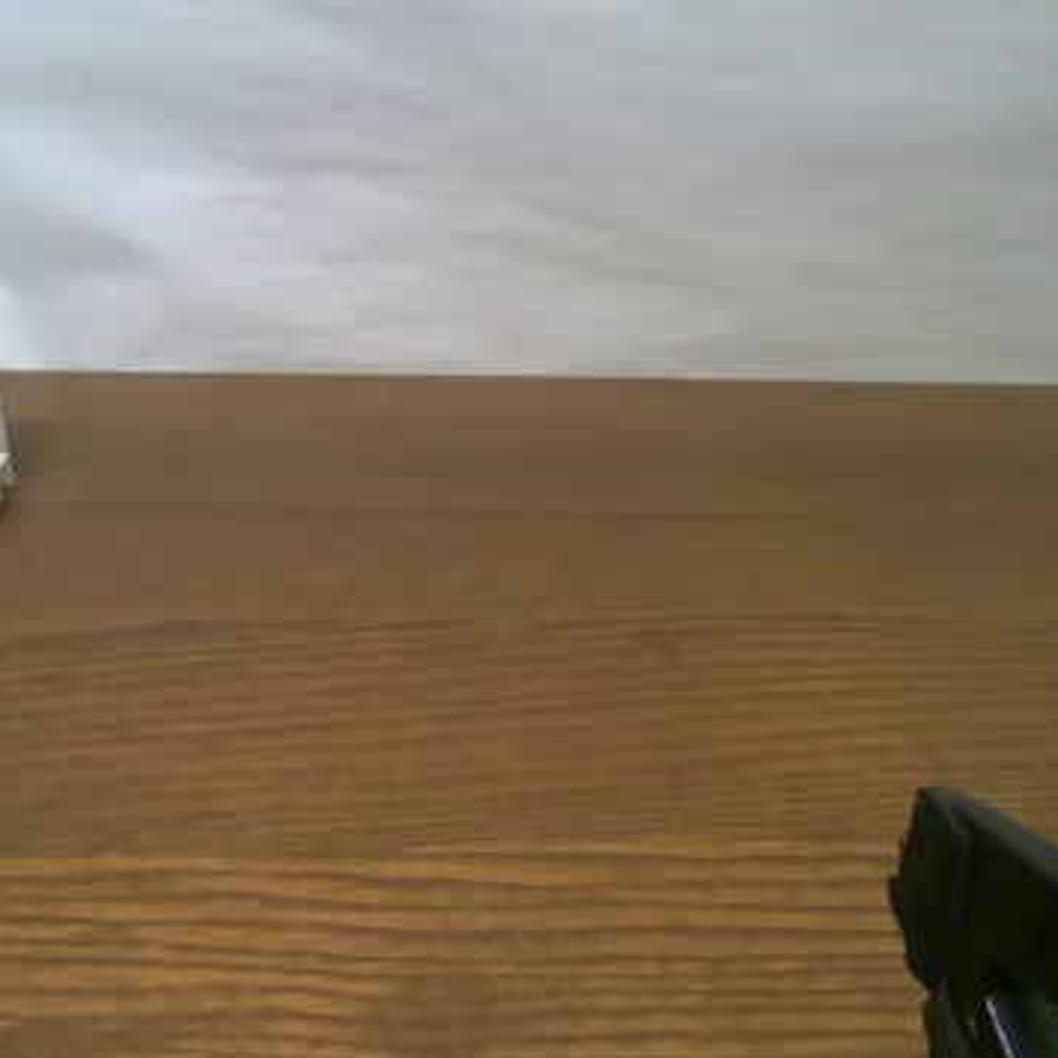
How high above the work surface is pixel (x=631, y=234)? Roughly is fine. Approx. 9 cm
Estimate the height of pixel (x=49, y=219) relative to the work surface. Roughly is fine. Approx. 9 cm
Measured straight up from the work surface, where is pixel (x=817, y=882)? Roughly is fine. Approx. 0 cm
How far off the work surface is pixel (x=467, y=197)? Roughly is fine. Approx. 11 cm
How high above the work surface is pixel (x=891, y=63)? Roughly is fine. Approx. 20 cm
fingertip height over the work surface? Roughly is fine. Approx. 17 cm
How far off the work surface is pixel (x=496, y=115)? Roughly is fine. Approx. 16 cm
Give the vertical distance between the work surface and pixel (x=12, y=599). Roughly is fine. Approx. 0 cm
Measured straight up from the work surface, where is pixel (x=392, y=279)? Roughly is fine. Approx. 6 cm
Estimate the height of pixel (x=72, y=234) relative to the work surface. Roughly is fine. Approx. 8 cm
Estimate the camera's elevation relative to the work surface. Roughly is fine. Approx. 25 cm
